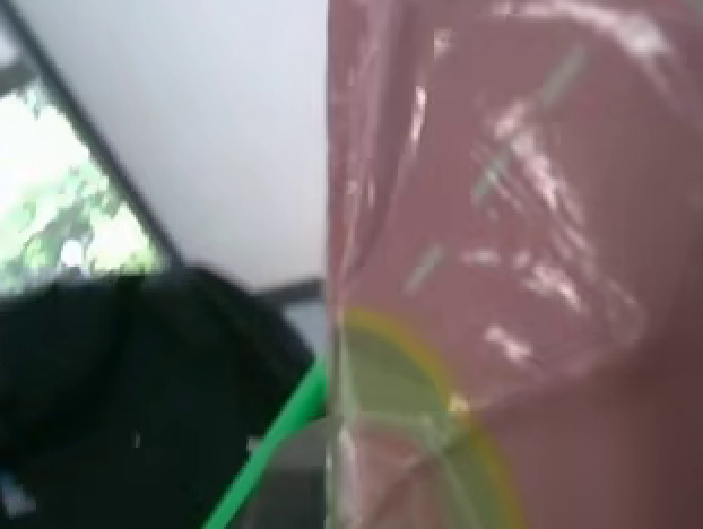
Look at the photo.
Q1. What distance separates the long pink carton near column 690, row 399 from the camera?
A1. around 0.053 m

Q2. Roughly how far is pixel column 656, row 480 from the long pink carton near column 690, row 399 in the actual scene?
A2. around 0.005 m

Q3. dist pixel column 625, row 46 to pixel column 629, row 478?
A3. around 0.026 m

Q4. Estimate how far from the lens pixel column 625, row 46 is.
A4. around 0.055 m

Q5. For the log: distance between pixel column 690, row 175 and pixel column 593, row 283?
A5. around 0.009 m

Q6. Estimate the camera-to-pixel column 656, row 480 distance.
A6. around 0.053 m

